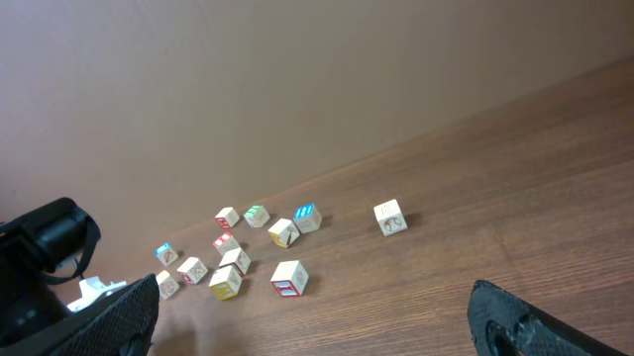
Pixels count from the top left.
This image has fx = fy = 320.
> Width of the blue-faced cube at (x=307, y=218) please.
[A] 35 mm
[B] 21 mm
A
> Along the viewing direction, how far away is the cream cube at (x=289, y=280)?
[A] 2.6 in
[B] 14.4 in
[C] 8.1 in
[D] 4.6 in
B
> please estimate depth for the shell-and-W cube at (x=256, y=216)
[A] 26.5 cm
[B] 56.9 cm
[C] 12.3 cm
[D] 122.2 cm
B
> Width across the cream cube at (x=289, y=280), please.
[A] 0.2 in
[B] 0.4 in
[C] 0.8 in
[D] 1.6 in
D
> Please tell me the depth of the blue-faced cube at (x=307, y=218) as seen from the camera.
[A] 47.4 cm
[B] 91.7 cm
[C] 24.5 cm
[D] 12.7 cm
A
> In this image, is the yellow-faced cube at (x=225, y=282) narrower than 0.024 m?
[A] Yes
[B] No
B
